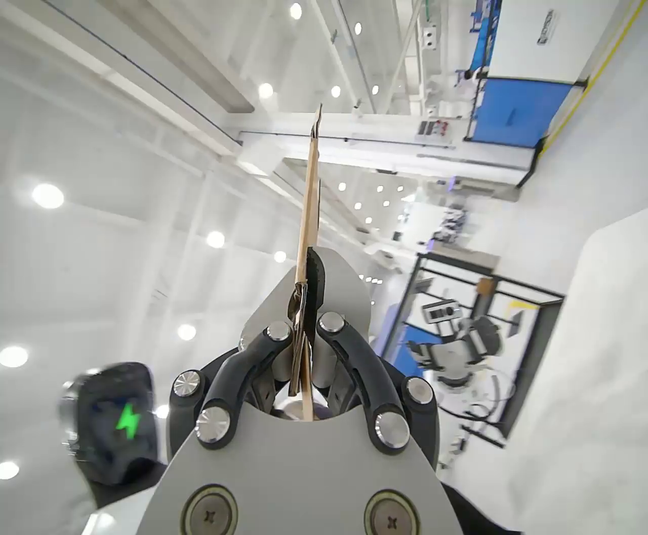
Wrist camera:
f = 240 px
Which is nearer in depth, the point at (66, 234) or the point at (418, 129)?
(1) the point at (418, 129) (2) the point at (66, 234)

2

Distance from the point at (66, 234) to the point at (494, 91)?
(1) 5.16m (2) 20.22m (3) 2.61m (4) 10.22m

1

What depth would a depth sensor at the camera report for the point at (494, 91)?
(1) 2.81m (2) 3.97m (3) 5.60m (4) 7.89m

1

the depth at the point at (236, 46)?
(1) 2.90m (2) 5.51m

1

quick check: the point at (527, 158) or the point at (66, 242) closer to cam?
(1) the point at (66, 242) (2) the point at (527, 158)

1

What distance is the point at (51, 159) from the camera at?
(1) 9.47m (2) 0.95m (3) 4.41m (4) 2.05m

4

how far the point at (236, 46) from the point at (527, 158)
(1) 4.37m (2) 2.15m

1

